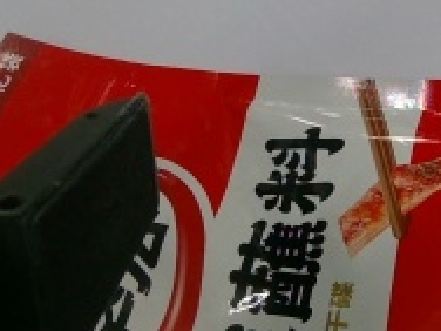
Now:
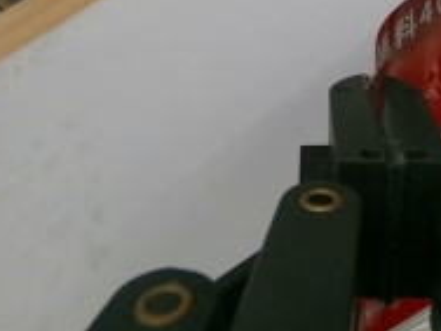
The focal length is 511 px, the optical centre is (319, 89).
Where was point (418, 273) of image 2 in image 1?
on the gripper
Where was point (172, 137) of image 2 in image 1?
out of view
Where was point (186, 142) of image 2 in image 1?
out of view
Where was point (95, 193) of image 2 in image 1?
out of view
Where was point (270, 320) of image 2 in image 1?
on the gripper
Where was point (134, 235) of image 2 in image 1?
out of view
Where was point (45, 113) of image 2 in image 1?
out of view
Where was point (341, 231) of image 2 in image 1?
on the gripper
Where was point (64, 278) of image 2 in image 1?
out of view
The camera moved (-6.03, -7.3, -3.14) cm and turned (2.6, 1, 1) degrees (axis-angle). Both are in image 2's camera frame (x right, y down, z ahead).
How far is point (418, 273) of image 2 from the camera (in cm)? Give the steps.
Match in image 1: it moves with the camera, so can't triangulate
Depth: about 8.2 cm
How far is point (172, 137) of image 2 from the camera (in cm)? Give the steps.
Match in image 1: out of view, so can't triangulate
Depth: about 28.3 cm
